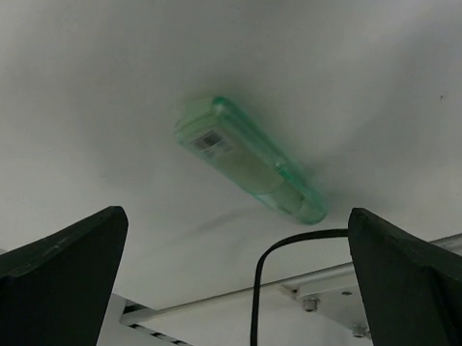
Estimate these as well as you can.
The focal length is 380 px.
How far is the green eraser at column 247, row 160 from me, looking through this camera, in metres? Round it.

~0.15 metres

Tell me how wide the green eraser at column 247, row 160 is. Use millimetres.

~24 millimetres

